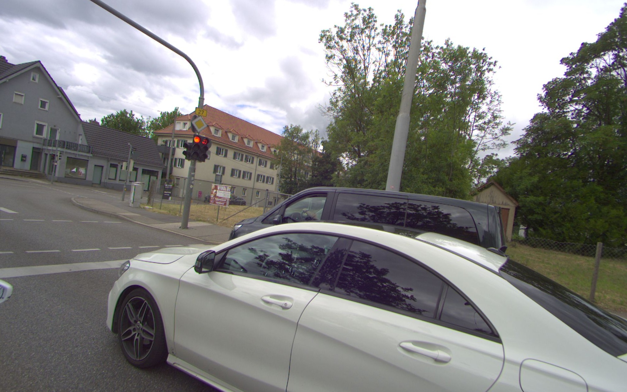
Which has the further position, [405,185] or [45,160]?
[45,160]

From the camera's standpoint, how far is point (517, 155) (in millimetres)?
23469

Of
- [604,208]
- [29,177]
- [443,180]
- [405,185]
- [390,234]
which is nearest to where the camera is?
[390,234]

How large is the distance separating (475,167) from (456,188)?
27.1 ft

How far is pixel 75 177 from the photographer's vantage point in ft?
117

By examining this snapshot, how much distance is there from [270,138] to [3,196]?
2172 inches

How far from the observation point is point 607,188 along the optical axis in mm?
21503

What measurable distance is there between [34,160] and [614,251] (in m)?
53.2

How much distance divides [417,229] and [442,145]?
10.2 m

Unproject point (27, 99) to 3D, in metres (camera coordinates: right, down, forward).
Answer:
(-30.63, -10.84, 34.40)

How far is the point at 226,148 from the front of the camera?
53.4m

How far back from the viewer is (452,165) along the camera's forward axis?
12018 millimetres

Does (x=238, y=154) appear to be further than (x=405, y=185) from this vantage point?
Yes

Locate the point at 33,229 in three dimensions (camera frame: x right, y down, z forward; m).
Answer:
(-6.89, 0.59, 7.88)

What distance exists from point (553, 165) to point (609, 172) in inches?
165

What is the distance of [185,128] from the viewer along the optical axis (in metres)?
51.2

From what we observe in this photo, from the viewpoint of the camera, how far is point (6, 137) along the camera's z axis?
33.3m

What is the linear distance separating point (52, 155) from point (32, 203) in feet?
74.1

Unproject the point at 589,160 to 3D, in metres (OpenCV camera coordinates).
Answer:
(18.29, -2.86, 21.43)

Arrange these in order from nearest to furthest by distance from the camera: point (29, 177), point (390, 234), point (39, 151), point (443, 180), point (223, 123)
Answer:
point (390, 234) < point (443, 180) < point (29, 177) < point (39, 151) < point (223, 123)

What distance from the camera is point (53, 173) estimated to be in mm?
31470

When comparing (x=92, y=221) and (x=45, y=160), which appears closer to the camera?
(x=92, y=221)

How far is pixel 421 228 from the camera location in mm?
2368
